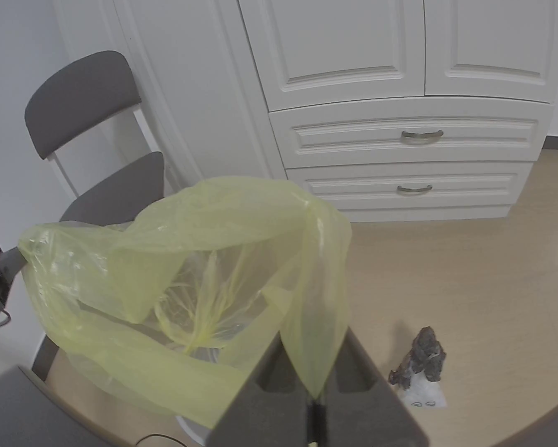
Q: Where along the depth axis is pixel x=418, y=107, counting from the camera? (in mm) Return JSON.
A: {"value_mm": 396}
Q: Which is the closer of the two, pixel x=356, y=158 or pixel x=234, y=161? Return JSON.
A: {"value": "pixel x=356, y=158"}
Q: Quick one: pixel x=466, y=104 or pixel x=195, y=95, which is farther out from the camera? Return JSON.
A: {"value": "pixel x=195, y=95"}
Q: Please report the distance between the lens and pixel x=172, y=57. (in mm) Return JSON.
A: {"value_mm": 471}
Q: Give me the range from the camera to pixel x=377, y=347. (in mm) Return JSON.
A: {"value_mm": 469}
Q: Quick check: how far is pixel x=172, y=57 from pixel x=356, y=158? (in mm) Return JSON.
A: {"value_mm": 598}
